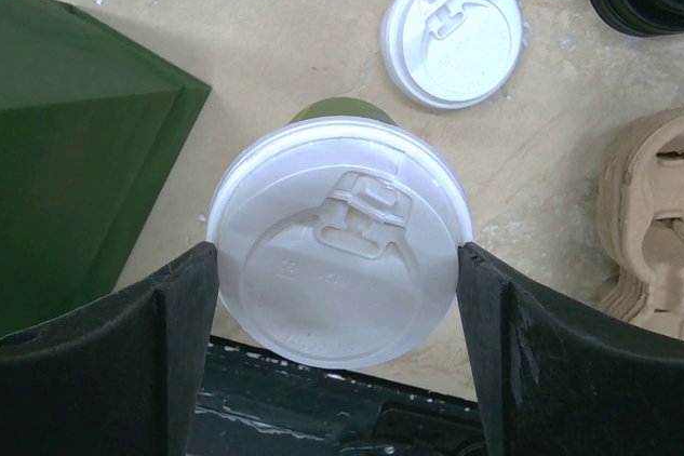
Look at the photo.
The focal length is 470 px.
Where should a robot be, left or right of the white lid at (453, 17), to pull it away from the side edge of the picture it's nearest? left
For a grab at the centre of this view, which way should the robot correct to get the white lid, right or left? right
